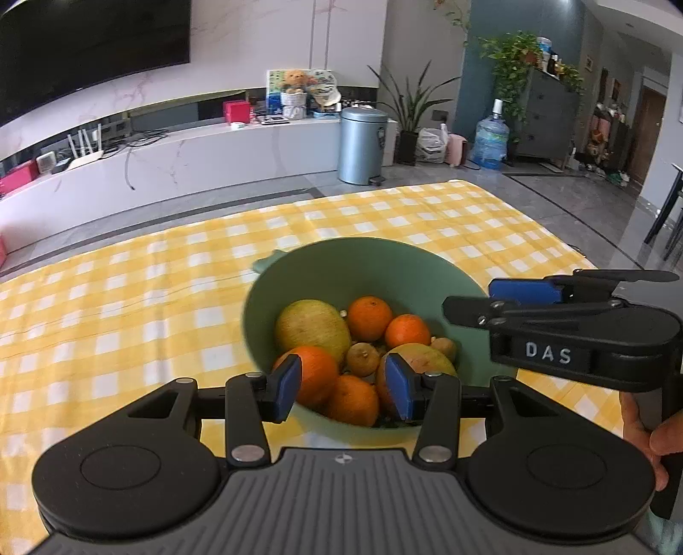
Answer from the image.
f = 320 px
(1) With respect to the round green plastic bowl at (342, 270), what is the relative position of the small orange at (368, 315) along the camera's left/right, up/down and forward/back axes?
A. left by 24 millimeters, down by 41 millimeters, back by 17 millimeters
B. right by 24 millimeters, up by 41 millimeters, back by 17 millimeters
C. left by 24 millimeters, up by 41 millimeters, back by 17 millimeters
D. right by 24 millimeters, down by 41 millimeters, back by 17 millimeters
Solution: D
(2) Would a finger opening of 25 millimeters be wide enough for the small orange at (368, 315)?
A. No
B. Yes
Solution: A
